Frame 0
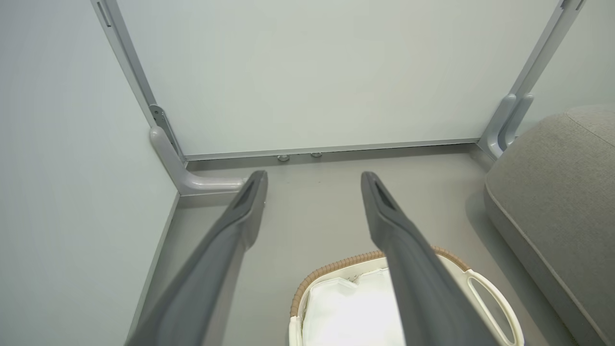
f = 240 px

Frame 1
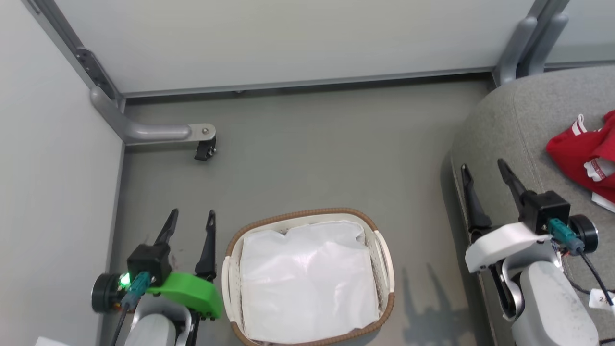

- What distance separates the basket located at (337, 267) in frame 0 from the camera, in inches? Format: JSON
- {"result_in": 14.7}
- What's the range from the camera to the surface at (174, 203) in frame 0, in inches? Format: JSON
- {"result_in": 21.2}
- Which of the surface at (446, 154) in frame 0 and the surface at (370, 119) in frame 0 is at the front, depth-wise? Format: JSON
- {"result": "surface at (370, 119) in frame 0"}
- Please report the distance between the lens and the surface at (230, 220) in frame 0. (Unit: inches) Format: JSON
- {"result_in": 3.1}
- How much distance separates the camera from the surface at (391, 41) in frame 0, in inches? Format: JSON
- {"result_in": 20.6}
